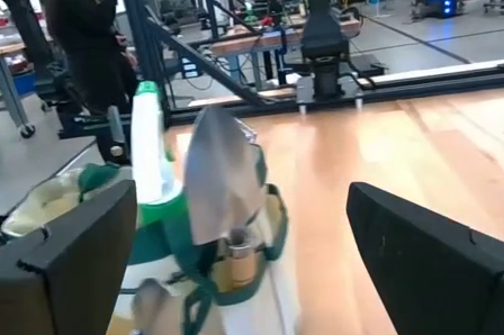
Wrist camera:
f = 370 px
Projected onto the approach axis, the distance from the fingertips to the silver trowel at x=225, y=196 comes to 7 cm.
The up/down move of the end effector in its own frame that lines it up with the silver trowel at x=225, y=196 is 4 cm down.
